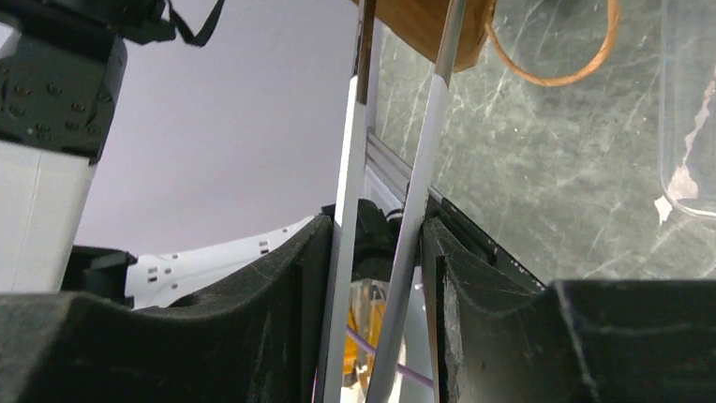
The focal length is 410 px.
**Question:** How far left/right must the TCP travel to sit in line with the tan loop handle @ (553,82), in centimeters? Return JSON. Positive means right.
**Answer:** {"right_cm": 13.2}

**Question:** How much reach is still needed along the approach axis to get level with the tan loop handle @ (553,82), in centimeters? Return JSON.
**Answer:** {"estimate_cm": 18.3}

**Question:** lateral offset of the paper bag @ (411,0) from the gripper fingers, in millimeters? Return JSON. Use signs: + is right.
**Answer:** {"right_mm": 18}

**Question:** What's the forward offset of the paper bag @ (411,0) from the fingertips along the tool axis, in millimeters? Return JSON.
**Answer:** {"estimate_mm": 208}

